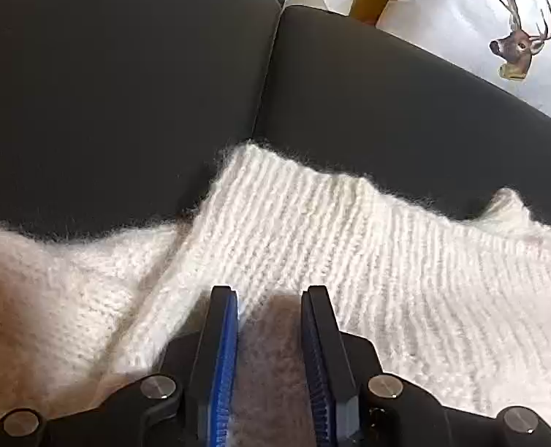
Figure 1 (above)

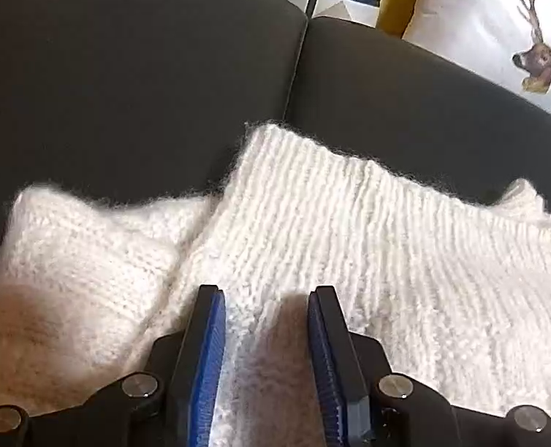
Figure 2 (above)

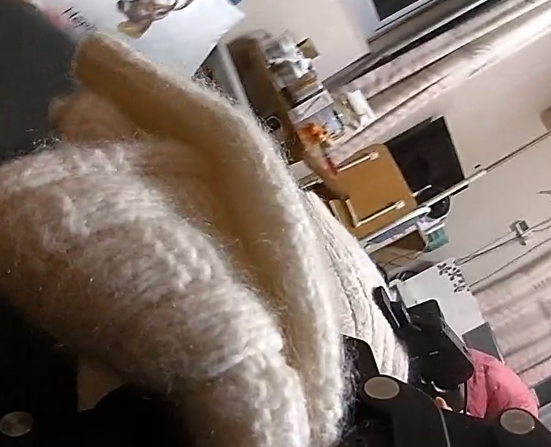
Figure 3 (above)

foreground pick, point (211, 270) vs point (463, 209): Point (211, 270).
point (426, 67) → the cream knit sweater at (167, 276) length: 77.3 inches.
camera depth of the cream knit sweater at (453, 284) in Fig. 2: 5.4 inches.
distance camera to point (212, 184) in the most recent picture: 3.9 inches.
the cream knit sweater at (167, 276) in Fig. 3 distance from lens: 3.0 inches.
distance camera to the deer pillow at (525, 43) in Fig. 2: 26.2 inches.
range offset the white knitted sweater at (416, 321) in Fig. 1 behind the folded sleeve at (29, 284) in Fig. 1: 1.1 inches.
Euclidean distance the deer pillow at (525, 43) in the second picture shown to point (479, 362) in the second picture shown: 30.0 inches.
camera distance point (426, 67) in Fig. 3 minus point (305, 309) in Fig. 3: 67.1 inches.
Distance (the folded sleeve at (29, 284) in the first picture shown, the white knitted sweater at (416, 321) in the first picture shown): 4.4 inches.
